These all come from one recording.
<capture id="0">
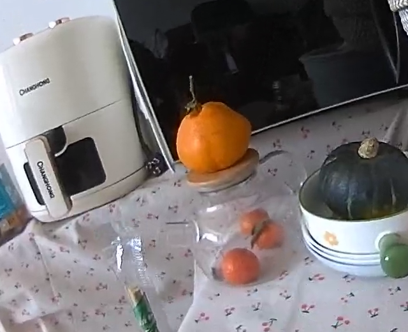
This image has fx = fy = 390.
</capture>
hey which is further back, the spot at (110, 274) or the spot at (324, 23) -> the spot at (110, 274)
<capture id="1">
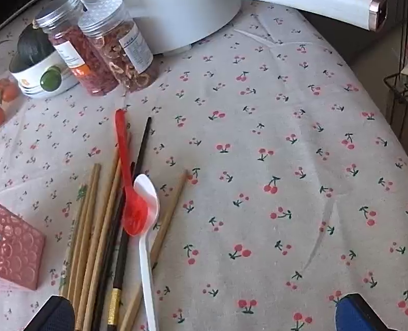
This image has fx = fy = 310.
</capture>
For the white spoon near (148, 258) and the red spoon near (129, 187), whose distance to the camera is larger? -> the red spoon
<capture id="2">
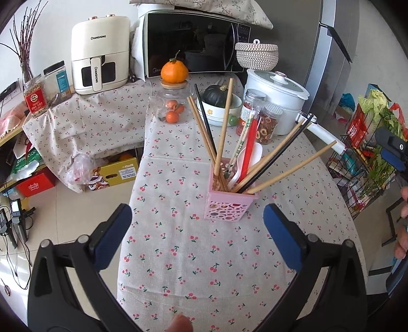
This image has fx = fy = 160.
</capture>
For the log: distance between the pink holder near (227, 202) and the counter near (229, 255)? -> 103 millimeters
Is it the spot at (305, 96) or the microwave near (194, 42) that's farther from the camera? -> the microwave near (194, 42)
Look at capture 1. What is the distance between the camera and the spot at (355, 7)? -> 235 millimeters
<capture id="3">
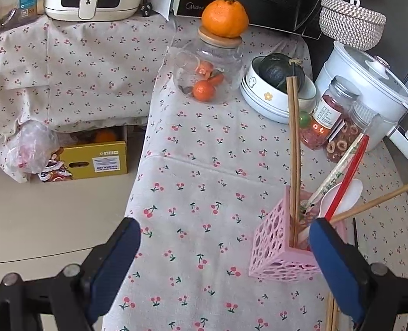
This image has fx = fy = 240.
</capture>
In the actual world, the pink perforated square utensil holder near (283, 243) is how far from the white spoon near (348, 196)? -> 90 millimeters
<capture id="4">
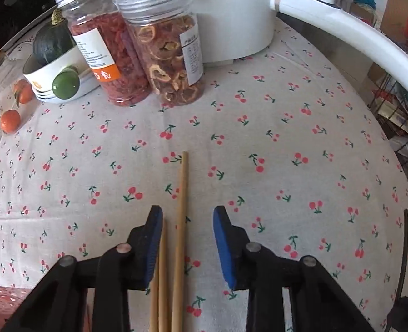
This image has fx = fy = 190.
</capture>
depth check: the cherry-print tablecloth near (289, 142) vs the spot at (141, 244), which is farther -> the cherry-print tablecloth near (289, 142)
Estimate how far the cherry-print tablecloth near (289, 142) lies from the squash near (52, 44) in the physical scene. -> 299 millimeters
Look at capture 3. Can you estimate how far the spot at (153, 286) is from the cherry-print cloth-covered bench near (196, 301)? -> 49 millimeters
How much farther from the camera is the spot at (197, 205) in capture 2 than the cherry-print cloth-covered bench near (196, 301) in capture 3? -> 75 millimeters
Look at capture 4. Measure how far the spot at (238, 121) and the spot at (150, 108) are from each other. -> 92 millimeters
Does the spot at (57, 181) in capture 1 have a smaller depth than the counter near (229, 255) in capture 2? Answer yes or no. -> no
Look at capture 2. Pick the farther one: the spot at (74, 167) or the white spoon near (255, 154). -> the spot at (74, 167)
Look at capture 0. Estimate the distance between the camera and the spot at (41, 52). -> 531 millimeters
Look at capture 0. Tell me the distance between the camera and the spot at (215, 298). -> 417 millimeters
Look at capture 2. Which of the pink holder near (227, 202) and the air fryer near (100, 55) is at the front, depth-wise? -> the pink holder
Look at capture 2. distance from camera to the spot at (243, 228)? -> 276 millimeters
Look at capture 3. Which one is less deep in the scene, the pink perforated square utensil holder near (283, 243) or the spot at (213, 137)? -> the pink perforated square utensil holder near (283, 243)
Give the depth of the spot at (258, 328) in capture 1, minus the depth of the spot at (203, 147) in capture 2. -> -221 millimeters
